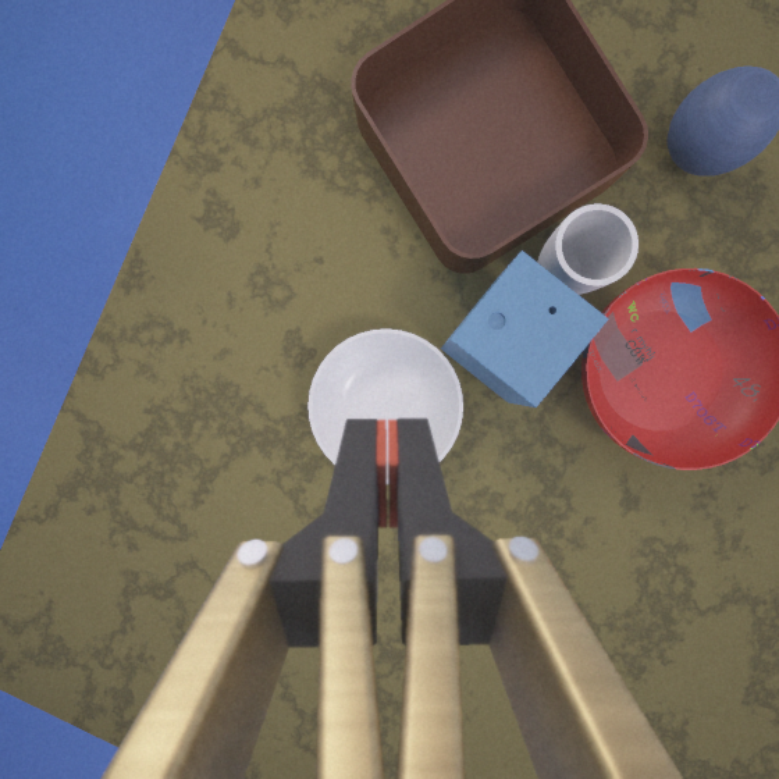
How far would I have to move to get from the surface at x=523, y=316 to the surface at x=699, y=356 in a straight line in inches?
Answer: 7
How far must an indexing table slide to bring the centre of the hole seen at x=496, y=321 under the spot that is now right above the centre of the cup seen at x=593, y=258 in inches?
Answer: 3
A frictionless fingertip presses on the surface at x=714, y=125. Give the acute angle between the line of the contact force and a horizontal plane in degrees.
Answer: 39
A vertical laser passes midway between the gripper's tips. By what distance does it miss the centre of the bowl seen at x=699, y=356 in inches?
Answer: 8
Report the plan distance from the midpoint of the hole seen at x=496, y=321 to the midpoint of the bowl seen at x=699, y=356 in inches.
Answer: 6
